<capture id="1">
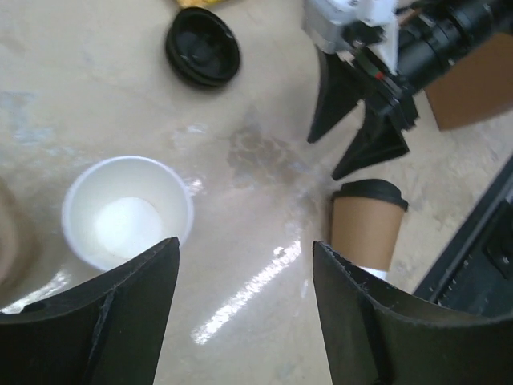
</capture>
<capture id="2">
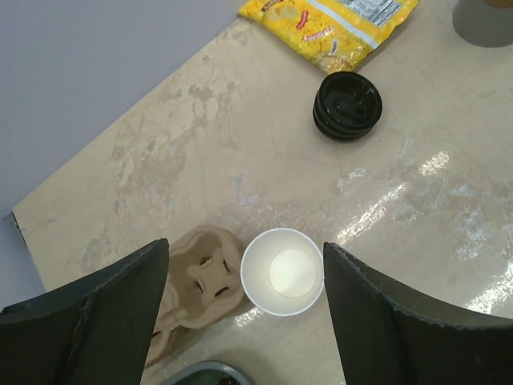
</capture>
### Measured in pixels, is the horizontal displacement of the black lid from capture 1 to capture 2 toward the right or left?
right

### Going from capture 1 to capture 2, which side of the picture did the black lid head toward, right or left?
right

